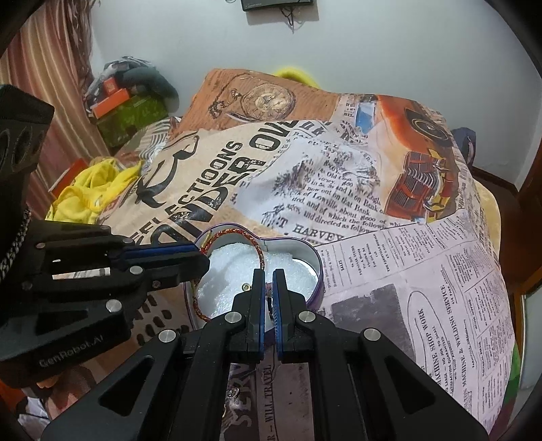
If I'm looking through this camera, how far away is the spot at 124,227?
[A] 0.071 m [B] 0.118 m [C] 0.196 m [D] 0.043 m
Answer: C
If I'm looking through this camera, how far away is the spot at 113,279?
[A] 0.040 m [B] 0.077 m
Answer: B
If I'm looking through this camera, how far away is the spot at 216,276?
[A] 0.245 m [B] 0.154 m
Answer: B
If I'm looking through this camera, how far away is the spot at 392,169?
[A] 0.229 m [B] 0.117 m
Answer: A
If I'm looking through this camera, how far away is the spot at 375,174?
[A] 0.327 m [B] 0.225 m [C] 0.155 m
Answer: B
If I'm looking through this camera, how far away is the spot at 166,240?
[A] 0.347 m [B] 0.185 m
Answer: B
